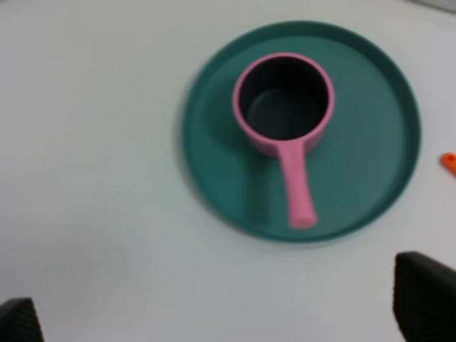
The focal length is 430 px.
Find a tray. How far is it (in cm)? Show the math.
Position in the image: (370, 142)
Opposite edges: (182, 131), (420, 131)
Size in pixels = 420 - 182 = 238 px
Real size: about 23.2 cm
Distance = focal length * real size / size in pixels = 430 * 23.2 / 238 = 41.9 cm
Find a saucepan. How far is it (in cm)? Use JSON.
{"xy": [285, 107], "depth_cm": 44.5}
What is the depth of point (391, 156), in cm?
41.4
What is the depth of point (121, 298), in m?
0.430
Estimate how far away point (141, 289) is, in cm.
42.8
